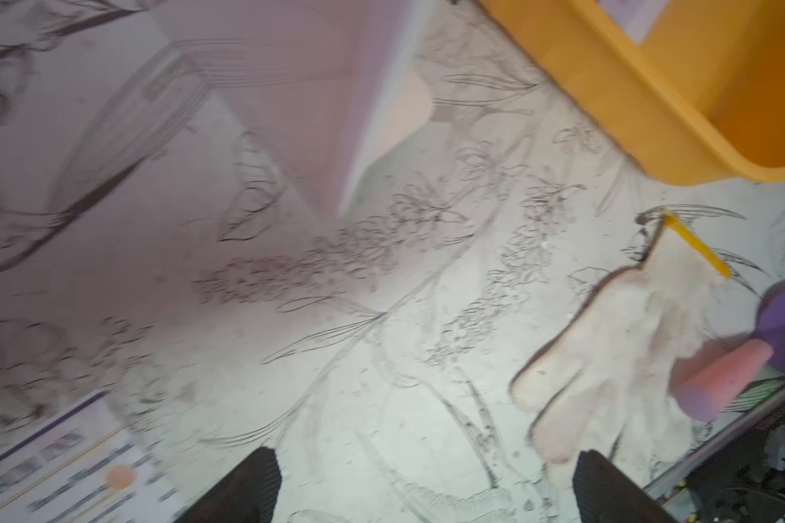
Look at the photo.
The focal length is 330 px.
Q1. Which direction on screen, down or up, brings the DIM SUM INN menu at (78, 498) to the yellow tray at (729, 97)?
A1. Up.

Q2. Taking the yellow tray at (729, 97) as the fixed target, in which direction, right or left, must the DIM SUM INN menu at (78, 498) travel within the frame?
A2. Right.

